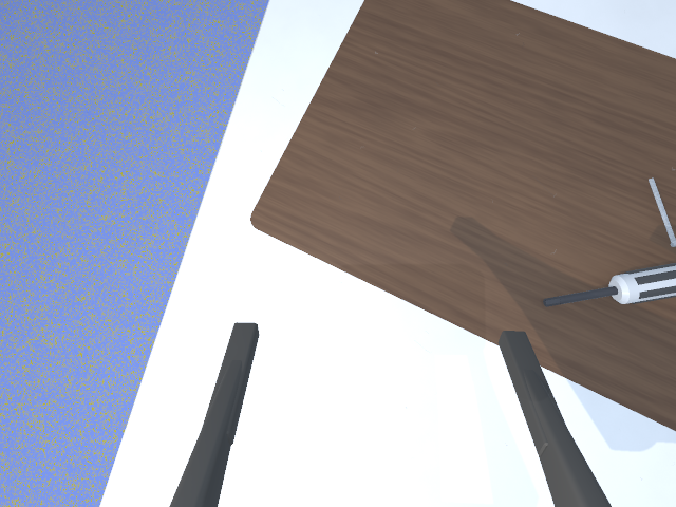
- Suppose you drive the end effector forward by 50 centimetres. Would you still come up short of the point at x=419, y=25? Reply YES or NO.
= NO
- Report fingertip-to-hex key range. (Unit: cm)
= 29.3
- what sideways move puts the gripper in line with the screwdriver in cm?
= right 18.6
